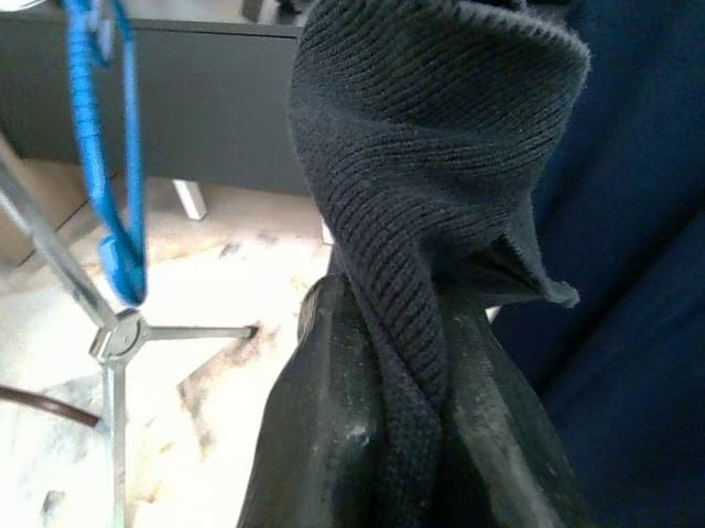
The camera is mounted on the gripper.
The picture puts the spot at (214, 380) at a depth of 85cm.
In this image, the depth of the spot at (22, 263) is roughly 108cm.
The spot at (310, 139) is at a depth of 7cm.
